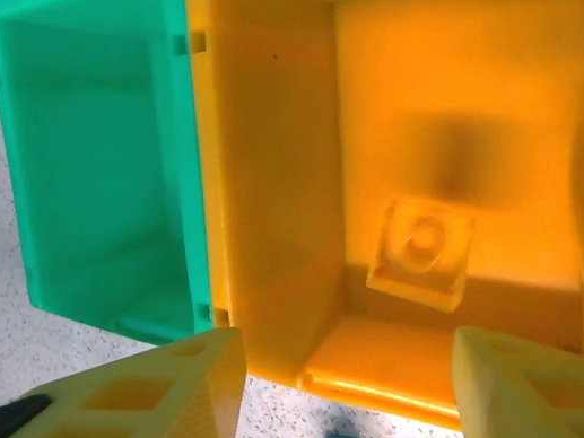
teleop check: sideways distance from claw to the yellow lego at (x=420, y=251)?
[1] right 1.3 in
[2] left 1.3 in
1

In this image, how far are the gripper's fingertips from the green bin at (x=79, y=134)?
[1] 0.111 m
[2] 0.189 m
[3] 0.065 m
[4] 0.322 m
2

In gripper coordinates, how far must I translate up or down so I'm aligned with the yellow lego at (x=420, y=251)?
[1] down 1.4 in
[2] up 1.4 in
1

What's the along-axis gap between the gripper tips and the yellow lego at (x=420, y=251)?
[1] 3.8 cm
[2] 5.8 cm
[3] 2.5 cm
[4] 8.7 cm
4

